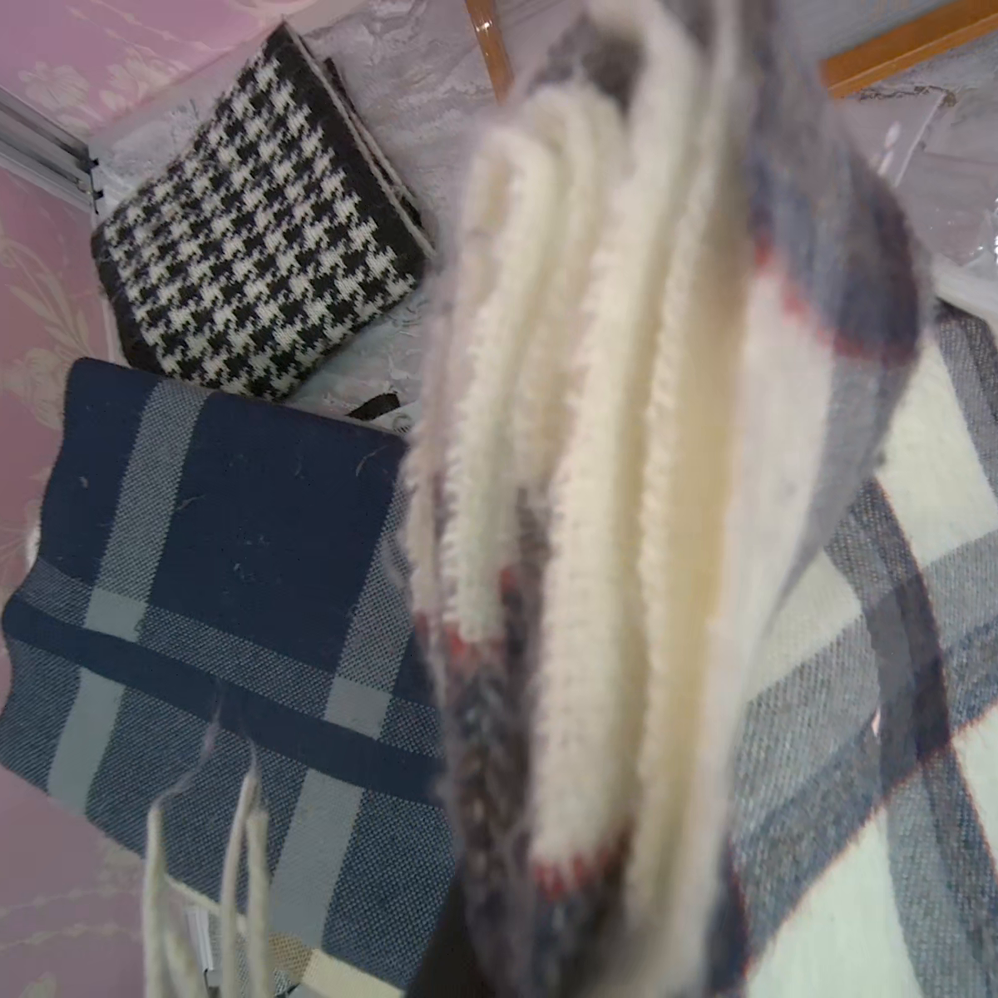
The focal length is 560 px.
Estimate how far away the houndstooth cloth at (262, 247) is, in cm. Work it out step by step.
Real size: about 17.6 cm
Edge pixels: (174, 160), (350, 335)
Size in pixels = sqrt((350 - 174)^2 + (335 - 160)^2) = 248 px
Depth = focal length * real size / size in pixels = 560 * 17.6 / 248 = 39.7 cm
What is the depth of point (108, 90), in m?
0.471
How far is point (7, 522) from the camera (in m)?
0.398
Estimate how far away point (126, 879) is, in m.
0.410
